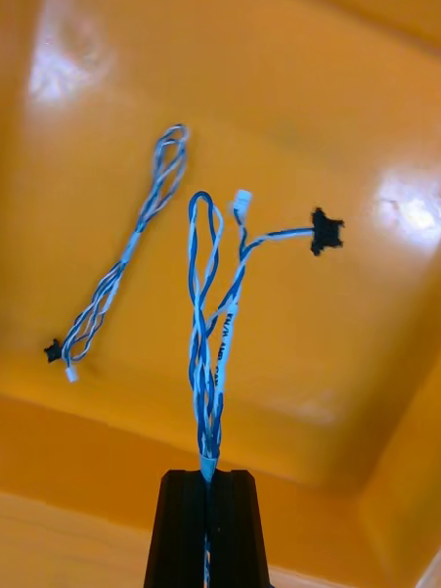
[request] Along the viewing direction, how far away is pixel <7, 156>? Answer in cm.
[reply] Roughly 20.1 centimeters.
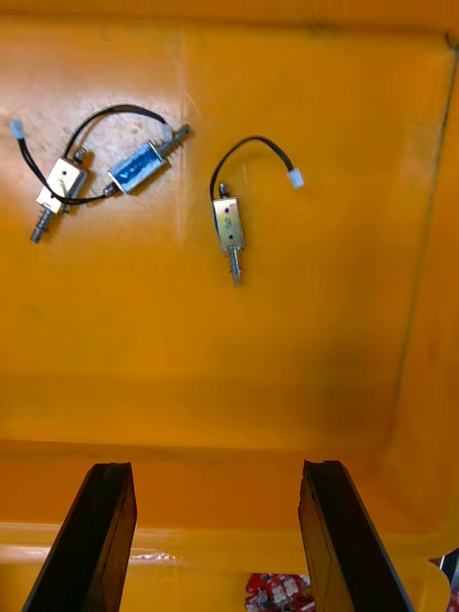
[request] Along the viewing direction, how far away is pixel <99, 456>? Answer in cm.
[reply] Roughly 26.0 centimeters.
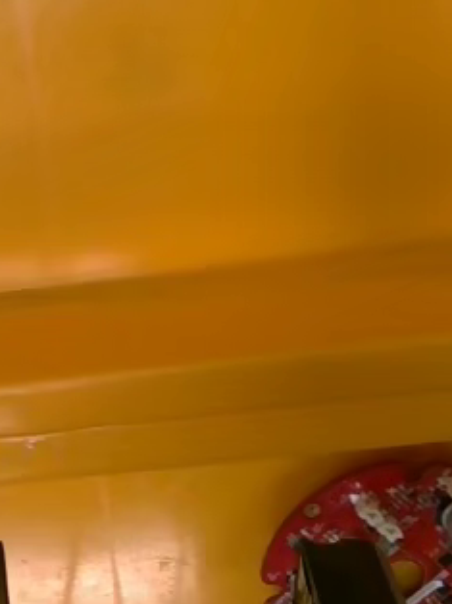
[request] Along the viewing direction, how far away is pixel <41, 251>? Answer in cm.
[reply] Roughly 25.6 centimeters.
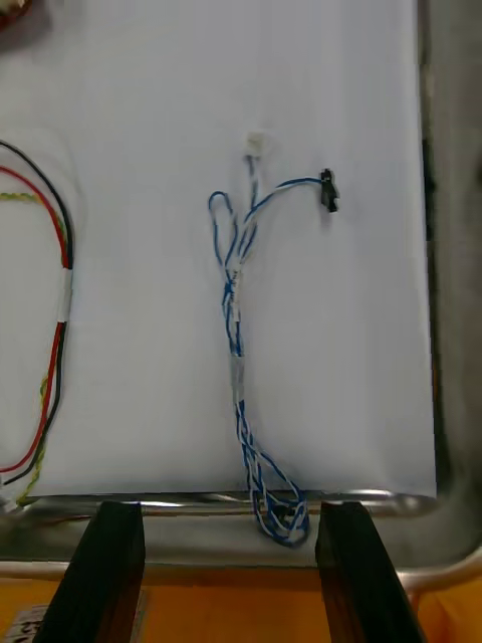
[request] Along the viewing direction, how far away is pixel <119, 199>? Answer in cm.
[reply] Roughly 16.0 centimeters.
